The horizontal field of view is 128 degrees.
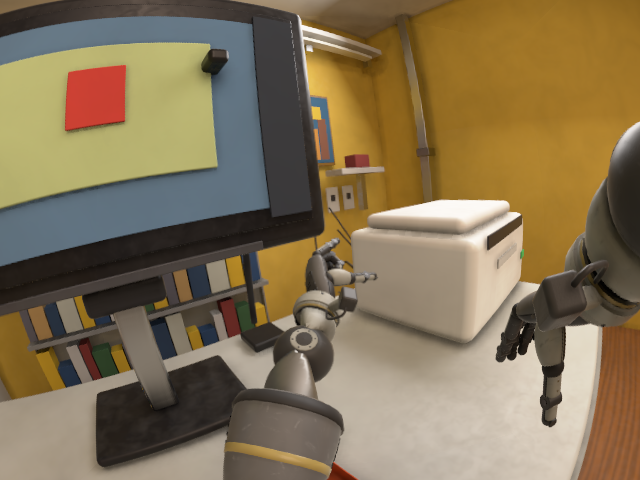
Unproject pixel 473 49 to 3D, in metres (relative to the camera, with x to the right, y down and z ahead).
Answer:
(1.370, -1.700, 1.893)

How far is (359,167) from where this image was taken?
2.421 metres

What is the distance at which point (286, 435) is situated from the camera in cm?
19.7

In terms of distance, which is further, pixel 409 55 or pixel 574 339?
pixel 409 55

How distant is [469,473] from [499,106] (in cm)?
253.0

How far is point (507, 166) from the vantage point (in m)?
1.989

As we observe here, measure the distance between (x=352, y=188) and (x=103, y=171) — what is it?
8.316 ft

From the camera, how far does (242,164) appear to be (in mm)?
525

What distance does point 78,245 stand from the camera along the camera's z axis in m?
0.350

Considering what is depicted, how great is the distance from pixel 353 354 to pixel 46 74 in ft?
3.113

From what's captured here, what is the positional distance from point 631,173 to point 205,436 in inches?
27.55

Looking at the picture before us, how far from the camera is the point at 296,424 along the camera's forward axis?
0.205m

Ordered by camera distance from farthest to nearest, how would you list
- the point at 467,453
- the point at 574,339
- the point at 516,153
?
the point at 516,153
the point at 574,339
the point at 467,453

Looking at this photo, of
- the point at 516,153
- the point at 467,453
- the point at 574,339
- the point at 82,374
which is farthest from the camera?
the point at 516,153

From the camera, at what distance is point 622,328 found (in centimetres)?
127.2

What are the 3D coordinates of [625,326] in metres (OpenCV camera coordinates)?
(2.457, 0.696, 1.262)

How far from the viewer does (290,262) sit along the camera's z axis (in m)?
2.431

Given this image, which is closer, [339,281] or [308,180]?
[339,281]

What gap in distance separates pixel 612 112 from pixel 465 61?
1371 millimetres

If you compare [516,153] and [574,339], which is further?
[516,153]

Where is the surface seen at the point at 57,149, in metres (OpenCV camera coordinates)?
(-0.422, -0.145, 0.304)

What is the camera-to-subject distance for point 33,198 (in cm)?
28.7

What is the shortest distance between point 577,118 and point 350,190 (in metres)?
2.185
